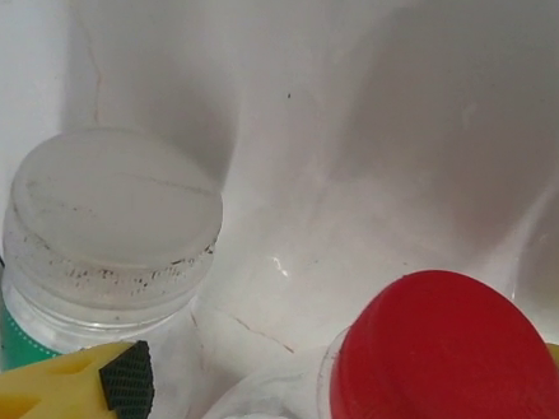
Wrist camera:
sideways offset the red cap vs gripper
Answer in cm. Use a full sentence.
The lateral offset of the red cap from the gripper fingertips is 1.4 centimeters right.
